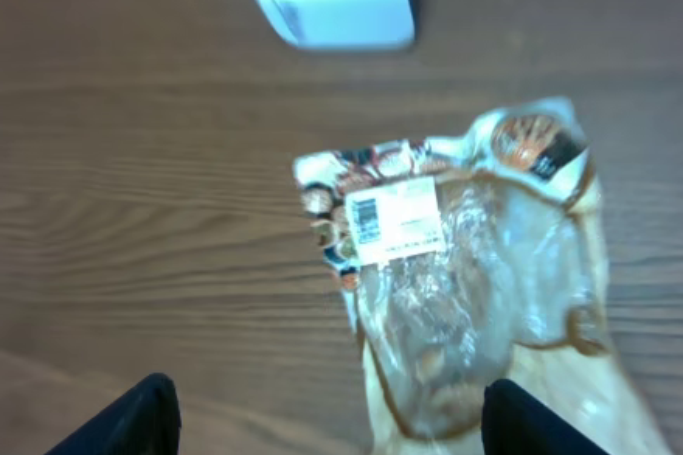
How far are the pincers' tips from the snack packet? -> About 20.5 centimetres.
